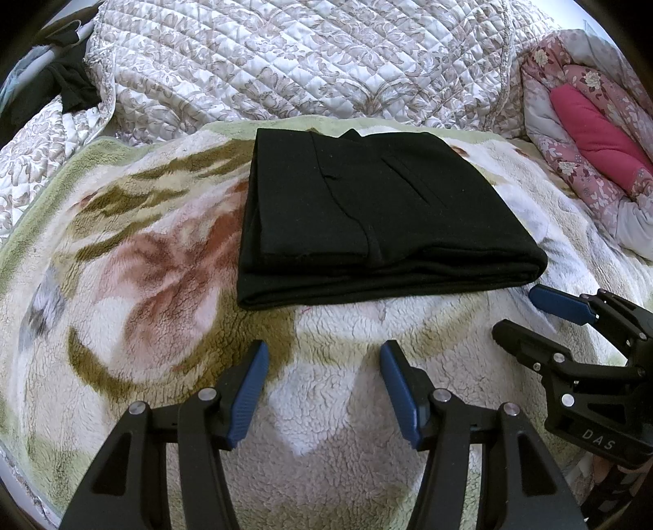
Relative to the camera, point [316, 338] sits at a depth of 123 millimetres.
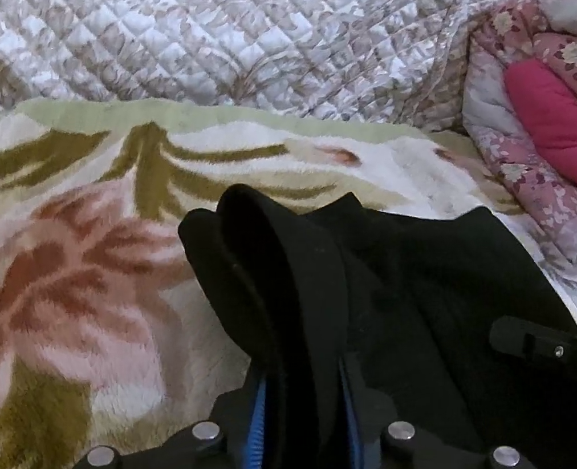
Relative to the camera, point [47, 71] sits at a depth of 314 millimetres.
